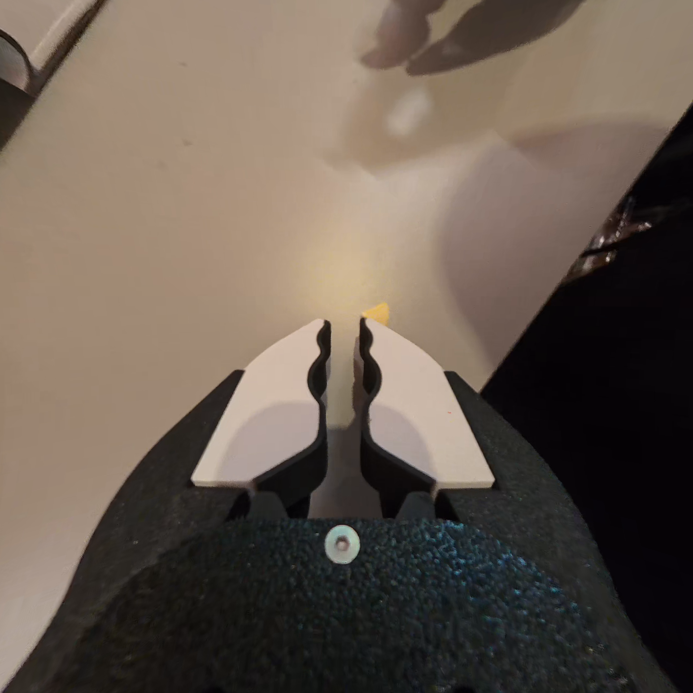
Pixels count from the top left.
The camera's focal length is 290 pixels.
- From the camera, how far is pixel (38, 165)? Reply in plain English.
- The camera is 16.7 cm from pixel (38, 165).
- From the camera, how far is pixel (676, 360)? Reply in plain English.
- The camera is 14.3 cm from pixel (676, 360).
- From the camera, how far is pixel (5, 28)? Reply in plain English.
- The camera is 16.6 cm from pixel (5, 28).
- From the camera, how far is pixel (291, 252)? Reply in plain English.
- The camera is 16.7 cm from pixel (291, 252).
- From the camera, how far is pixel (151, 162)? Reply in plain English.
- The camera is 16.9 cm from pixel (151, 162).
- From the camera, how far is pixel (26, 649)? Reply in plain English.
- The camera is 14.9 cm from pixel (26, 649).
